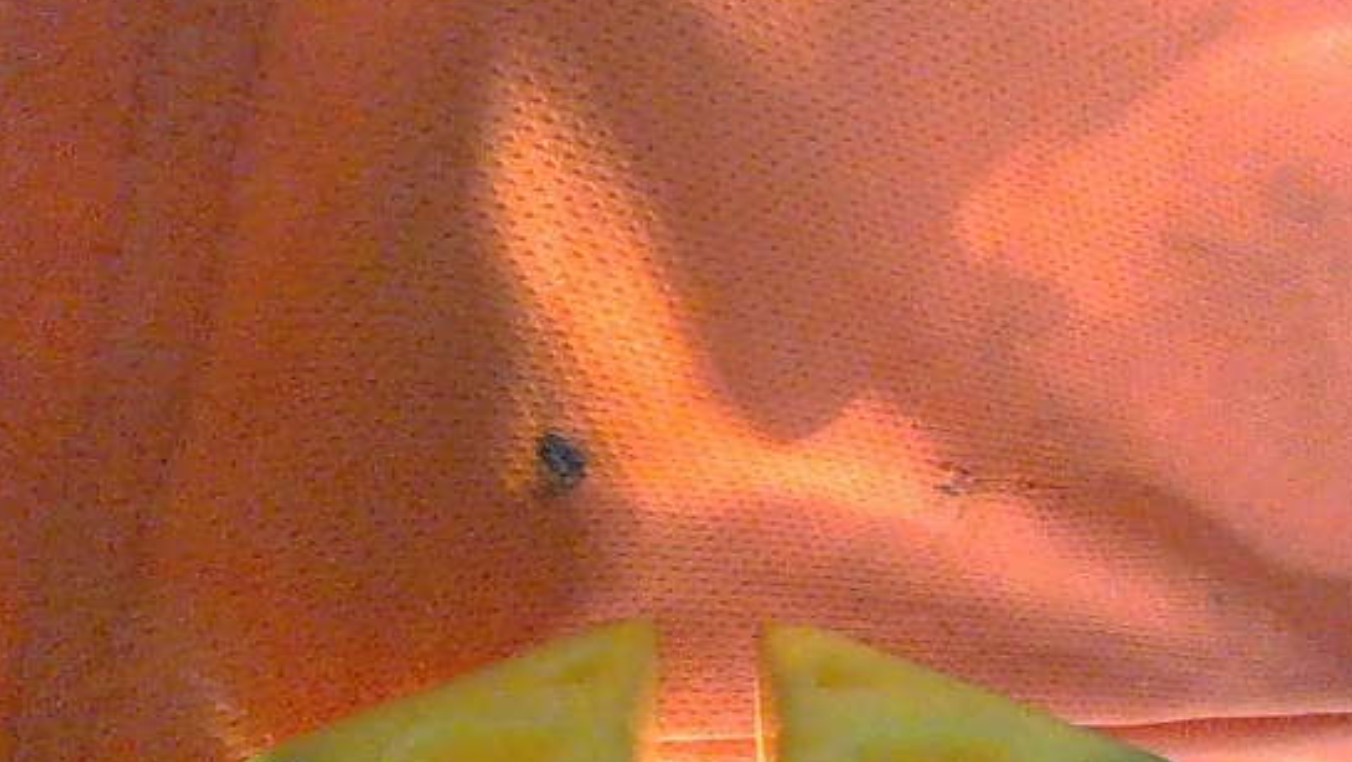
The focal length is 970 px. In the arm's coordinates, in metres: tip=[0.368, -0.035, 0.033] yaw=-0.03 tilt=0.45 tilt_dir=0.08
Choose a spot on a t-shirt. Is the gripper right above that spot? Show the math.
T-shirt: at (839, 172)
Going straight down, the gripper lands at: (641, 573)
Offset right in the picture ≈ 0.025 m
Offset up in the picture ≈ 0.042 m
Picture right, in the arm's axes = (cos(yaw), sin(yaw)) = (cos(-0.03), sin(-0.03)) = (1.000, -0.030)
Picture up, in the arm's axes = (-sin(yaw), cos(yaw)) = (0.030, 1.000)
Move = offset right × picture right + offset up × picture up = 0.025 × (1.000, -0.030) + 0.042 × (0.030, 1.000) = (0.026, 0.041) m
Target = tip + move = (0.368, -0.035) + (0.026, 0.041) = (0.394, 0.006) m
Length of the move = √(0.026² + 0.041²) = 0.049 m
Lined up (within 0.02 m)? 0.049 ≥ 0.02, so no
